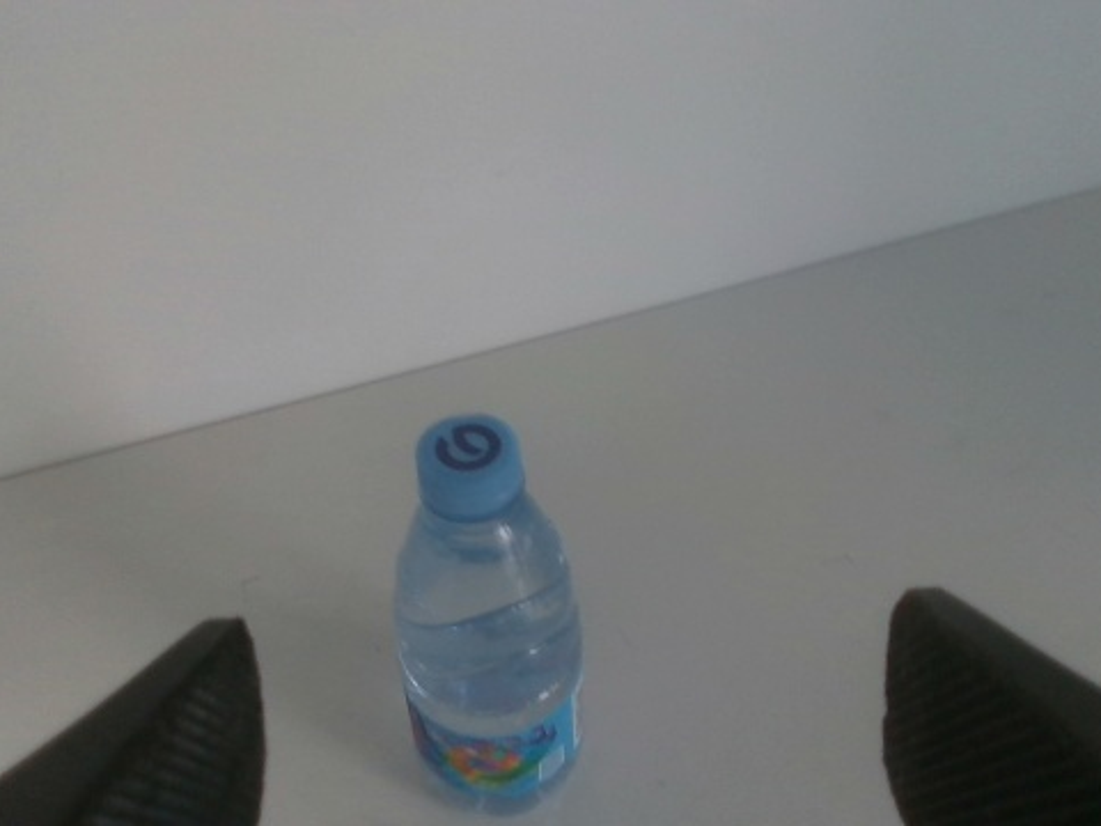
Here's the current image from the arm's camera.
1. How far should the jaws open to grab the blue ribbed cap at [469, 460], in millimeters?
About 30 mm
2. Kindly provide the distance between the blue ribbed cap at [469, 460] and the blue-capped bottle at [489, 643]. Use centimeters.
About 6.6 cm
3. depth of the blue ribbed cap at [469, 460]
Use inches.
About 11.8 in
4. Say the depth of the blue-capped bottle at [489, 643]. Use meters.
About 0.327 m
